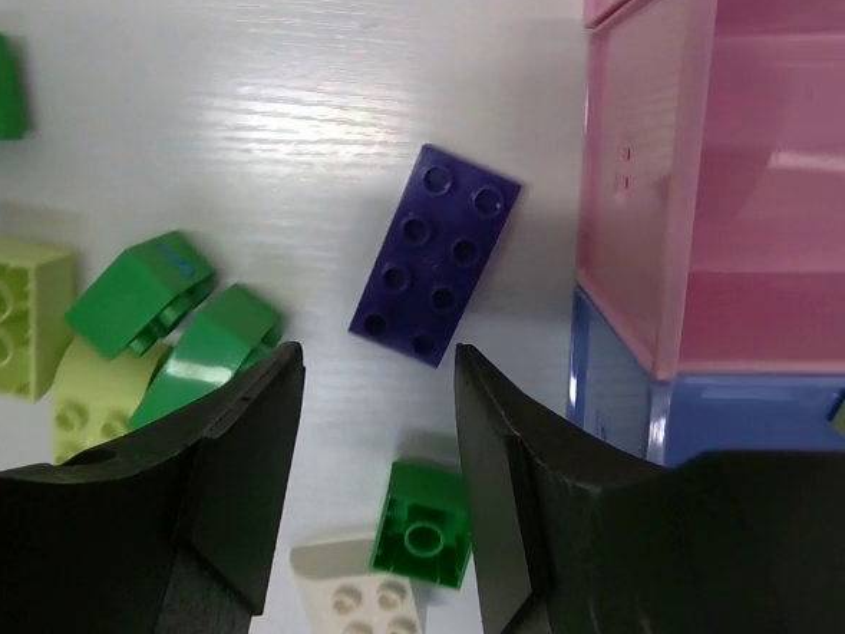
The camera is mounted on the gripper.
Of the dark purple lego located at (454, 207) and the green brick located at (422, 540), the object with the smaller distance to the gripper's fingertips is the dark purple lego.
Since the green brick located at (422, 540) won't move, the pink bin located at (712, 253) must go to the left in the image to meet it.
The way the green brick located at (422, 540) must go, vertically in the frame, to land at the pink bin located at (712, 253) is up.
